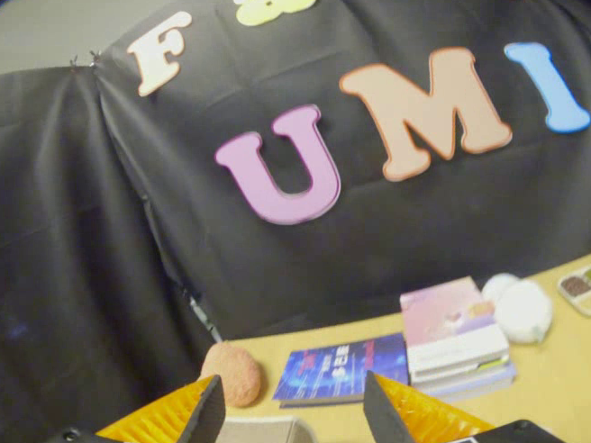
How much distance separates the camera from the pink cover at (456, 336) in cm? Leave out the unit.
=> 39.2
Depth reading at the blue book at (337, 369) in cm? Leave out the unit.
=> 50.9
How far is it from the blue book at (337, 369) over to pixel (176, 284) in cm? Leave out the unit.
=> 65.1
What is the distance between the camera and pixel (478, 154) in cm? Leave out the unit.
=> 60.2
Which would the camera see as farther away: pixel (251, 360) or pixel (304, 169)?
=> pixel (304, 169)
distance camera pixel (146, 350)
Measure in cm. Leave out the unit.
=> 70.4
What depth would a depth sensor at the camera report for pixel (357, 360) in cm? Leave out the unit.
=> 51.3
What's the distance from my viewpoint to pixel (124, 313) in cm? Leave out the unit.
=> 71.1
